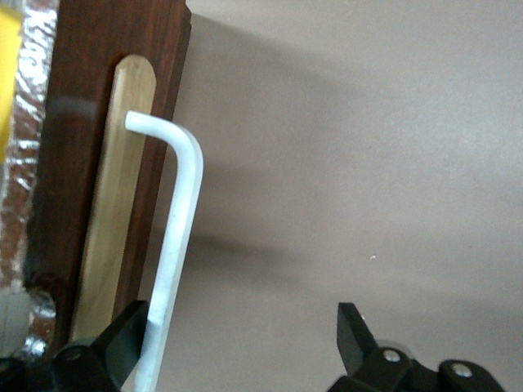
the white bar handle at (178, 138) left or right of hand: left
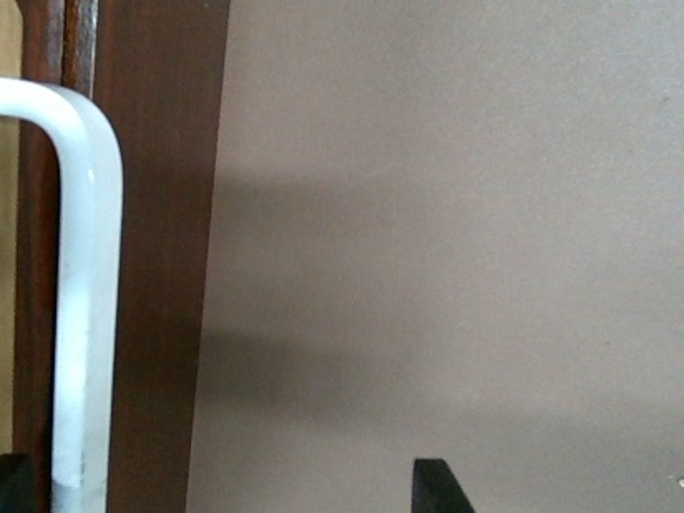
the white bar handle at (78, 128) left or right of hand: left
